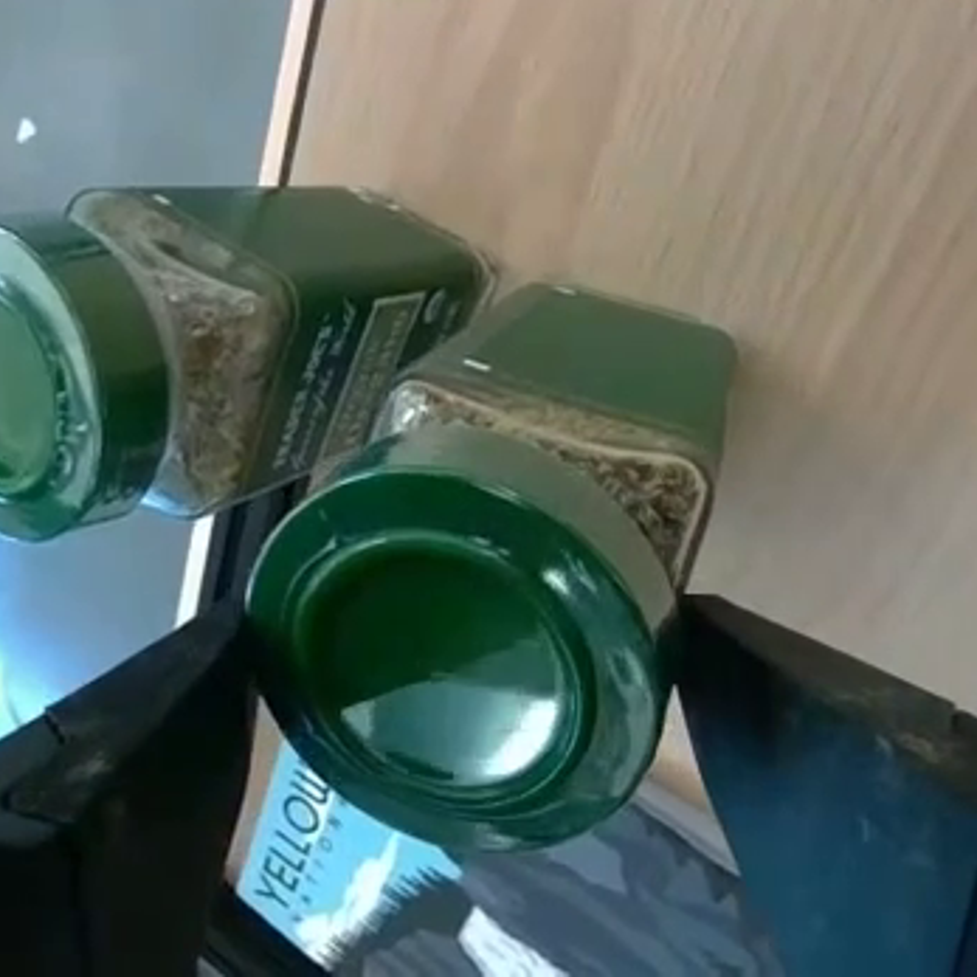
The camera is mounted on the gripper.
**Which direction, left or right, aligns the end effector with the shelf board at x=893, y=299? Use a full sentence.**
In this image, the shelf board at x=893, y=299 sits on the gripper's right.

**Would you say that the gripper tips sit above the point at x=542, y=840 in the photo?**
Yes.

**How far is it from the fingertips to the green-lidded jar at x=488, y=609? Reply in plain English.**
Straight-line range from the fingertips to the green-lidded jar at x=488, y=609: 2.2 centimetres.

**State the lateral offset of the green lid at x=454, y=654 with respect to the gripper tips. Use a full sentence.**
The side-to-side move that centers the gripper on the green lid at x=454, y=654 is 0.4 centimetres to the left.

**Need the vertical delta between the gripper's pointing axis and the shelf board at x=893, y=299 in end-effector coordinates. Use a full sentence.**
Measured in the wrist cam image, the shelf board at x=893, y=299's vertical distance from the end effector's aim line is 3.1 centimetres up.

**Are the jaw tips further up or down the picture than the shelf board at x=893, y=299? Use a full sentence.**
In the picture, the jaw tips appear further down.

